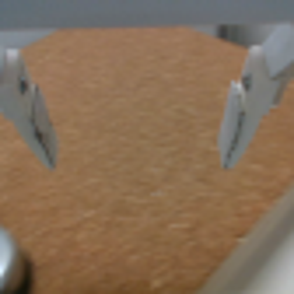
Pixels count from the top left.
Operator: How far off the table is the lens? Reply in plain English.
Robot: It's 257 millimetres up.
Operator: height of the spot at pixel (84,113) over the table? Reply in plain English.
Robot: Its height is 0 millimetres.
